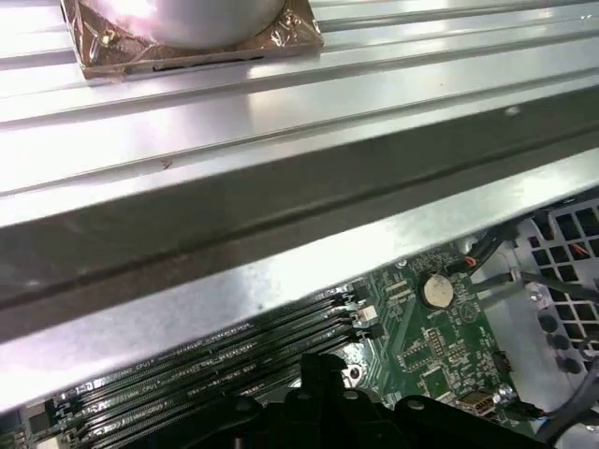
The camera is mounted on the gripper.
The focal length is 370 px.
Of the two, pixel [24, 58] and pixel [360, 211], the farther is pixel [24, 58].
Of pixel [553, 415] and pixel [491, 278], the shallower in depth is pixel [553, 415].
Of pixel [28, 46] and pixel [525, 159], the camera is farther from pixel [28, 46].
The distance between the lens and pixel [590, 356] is 24.2 centimeters.
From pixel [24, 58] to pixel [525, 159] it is 26.0 centimeters.
